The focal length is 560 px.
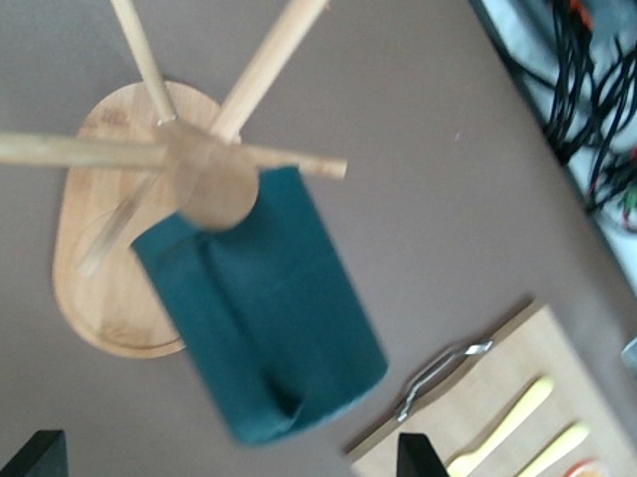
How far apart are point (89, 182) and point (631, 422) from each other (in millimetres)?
621

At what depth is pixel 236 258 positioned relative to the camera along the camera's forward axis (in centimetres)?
18.6

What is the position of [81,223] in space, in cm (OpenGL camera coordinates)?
(-17.9, 1.2, -41.1)

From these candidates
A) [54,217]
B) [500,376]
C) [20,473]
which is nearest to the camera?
[20,473]

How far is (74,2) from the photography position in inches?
15.00

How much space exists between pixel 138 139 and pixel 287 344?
10.66 inches

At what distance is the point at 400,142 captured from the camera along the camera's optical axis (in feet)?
1.58

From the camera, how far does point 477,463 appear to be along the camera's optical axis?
0.57m

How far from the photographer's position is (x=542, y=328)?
558mm

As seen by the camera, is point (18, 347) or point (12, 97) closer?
point (12, 97)

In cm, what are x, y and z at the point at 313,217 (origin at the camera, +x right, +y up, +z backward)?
(-0.2, 0.7, -20.0)

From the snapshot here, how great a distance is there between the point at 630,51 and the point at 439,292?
261mm

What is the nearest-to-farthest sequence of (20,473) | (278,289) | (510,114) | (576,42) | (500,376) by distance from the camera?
1. (20,473)
2. (278,289)
3. (576,42)
4. (510,114)
5. (500,376)

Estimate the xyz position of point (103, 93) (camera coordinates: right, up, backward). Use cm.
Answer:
(-15.8, 10.7, -40.1)

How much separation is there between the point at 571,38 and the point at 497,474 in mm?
420

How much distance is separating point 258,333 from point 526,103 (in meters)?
0.41

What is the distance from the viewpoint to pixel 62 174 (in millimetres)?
405

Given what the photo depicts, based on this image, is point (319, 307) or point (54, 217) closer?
point (319, 307)

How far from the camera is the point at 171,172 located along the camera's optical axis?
0.16 meters

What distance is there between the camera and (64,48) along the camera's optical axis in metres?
0.39

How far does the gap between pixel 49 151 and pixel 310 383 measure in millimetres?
116

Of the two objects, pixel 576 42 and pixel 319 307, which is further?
pixel 576 42

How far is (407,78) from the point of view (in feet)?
1.54
